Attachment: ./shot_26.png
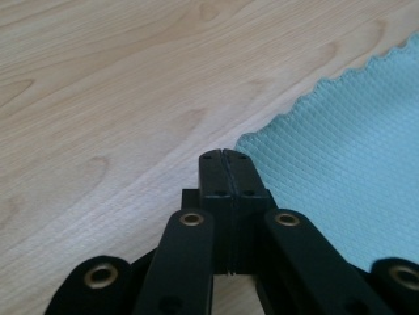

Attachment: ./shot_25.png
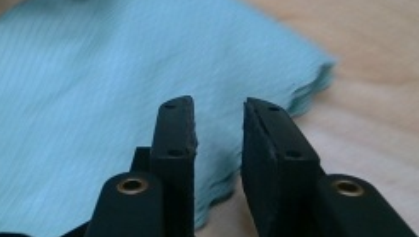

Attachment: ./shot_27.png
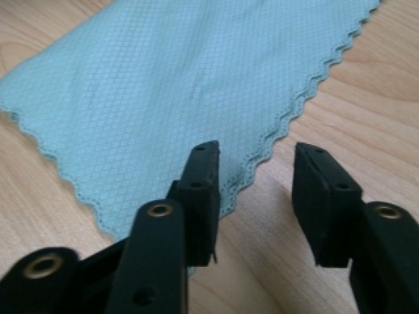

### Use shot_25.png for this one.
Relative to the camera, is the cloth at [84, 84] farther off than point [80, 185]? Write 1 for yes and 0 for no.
1

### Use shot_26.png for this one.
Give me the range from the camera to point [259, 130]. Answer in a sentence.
Point [259, 130] sits 5 inches from the camera.

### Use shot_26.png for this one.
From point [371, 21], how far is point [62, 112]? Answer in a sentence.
The estimated distance from point [62, 112] to point [371, 21] is 7 inches.

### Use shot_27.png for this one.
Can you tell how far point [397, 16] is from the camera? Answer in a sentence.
Looking through the camera, point [397, 16] is about 6 inches away.

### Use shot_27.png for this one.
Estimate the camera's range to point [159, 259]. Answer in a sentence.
Point [159, 259] is at a depth of 2 inches.

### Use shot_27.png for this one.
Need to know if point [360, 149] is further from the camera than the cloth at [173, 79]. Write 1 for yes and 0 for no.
0

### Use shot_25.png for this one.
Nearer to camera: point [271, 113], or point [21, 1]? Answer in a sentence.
Out of point [271, 113] and point [21, 1], closest to the camera is point [271, 113].

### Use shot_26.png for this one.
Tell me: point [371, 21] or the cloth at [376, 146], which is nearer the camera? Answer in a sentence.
For point [371, 21] versus the cloth at [376, 146], closer to the camera is the cloth at [376, 146].

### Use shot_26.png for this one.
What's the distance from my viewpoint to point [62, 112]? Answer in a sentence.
Measured from the camera, point [62, 112] is 5 inches away.

